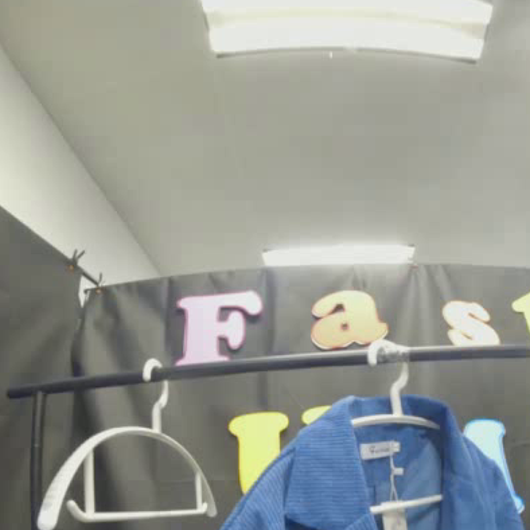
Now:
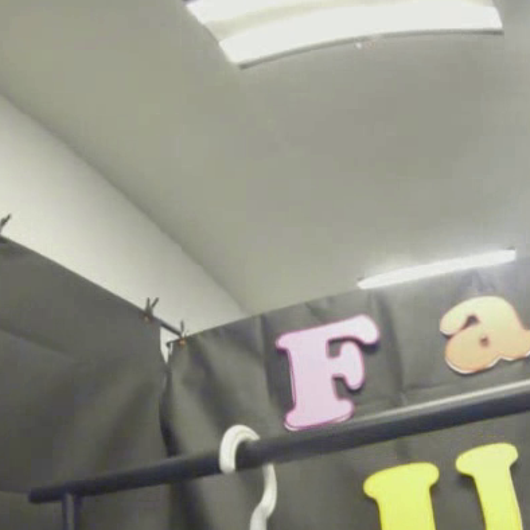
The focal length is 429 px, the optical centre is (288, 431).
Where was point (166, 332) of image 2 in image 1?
[85, 281]
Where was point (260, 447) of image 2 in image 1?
[165, 371]
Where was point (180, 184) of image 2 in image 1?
[127, 145]
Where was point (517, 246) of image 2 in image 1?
[412, 249]
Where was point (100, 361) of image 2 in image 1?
[30, 301]
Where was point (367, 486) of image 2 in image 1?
[232, 425]
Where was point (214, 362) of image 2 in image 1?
[123, 312]
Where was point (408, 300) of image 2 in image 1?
[292, 283]
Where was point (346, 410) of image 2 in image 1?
[226, 360]
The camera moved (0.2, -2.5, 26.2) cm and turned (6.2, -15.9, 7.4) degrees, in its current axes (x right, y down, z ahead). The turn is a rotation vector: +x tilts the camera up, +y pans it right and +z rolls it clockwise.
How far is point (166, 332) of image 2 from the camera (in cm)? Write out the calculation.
Match in image 1: (85, 281)
Lens distortion: too large to triangulate
Depth ≈ 143.2 cm
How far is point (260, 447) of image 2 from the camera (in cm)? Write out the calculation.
Match in image 1: (165, 371)
Lens distortion: too large to triangulate
Depth ≈ 24.4 cm
